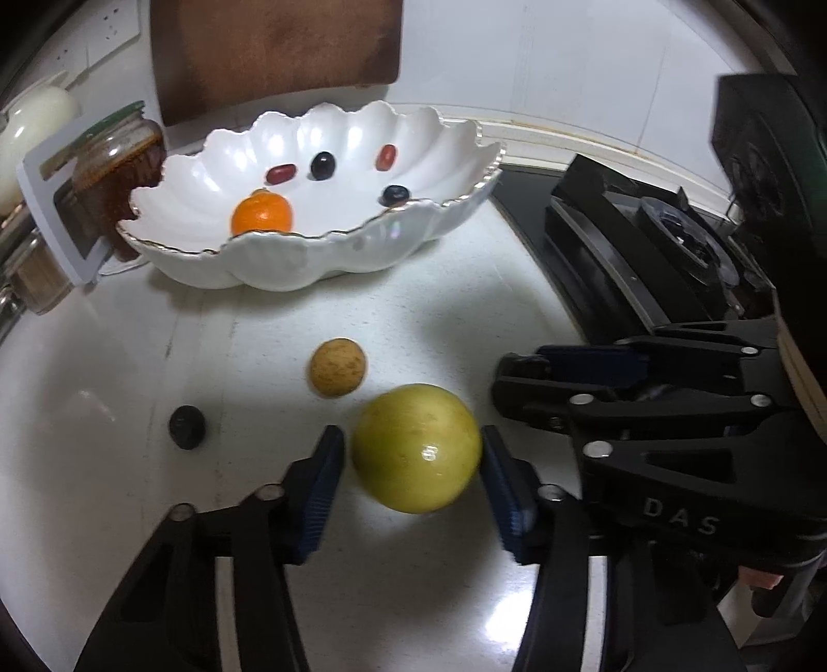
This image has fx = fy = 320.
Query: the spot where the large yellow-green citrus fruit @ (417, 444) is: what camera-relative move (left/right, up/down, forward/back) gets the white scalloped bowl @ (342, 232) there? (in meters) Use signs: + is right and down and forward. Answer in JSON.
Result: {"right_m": 0.030, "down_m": 0.077, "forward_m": -0.030}
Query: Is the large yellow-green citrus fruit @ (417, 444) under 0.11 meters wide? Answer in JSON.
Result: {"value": true}
